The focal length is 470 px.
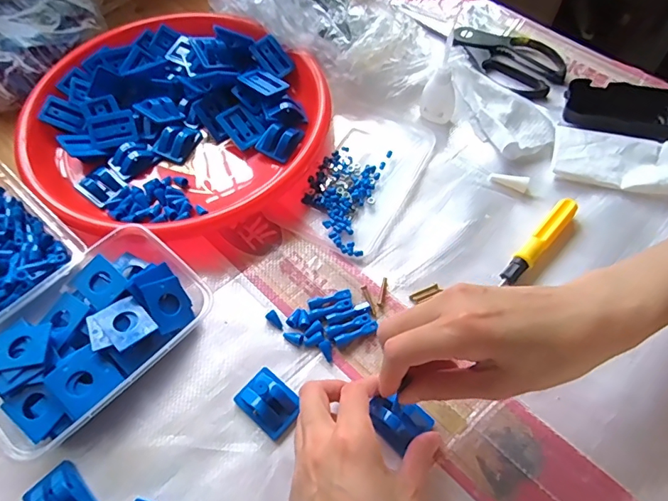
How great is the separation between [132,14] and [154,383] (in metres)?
0.498

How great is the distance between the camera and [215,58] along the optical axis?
489 mm

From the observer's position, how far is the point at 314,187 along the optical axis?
1.476 ft

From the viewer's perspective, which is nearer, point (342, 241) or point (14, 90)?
point (342, 241)

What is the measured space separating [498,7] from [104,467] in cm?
64.6

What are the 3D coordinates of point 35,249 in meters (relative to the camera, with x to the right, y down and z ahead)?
(-0.258, -0.001, 0.405)

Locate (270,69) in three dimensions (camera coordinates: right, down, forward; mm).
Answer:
(-68, -193, 502)

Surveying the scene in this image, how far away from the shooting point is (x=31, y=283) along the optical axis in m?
0.382

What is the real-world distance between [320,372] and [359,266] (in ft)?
0.328

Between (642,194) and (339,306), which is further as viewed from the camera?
(642,194)

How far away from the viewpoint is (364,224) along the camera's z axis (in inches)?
16.99

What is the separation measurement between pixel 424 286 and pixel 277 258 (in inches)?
5.11

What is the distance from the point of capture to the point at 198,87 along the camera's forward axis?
48.1 centimetres

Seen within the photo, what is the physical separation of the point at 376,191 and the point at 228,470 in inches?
10.58

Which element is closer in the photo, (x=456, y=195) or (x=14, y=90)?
(x=456, y=195)

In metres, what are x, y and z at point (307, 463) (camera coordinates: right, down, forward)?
(-0.016, 0.126, 0.279)

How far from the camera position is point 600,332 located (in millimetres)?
268

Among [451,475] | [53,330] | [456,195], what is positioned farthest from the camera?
[456,195]

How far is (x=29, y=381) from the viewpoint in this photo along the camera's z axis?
33.2cm

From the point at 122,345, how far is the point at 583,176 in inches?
16.94

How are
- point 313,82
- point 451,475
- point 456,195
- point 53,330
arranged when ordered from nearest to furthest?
point 451,475
point 53,330
point 456,195
point 313,82

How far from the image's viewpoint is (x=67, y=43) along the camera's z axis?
529 millimetres

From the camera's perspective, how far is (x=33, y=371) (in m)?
0.334
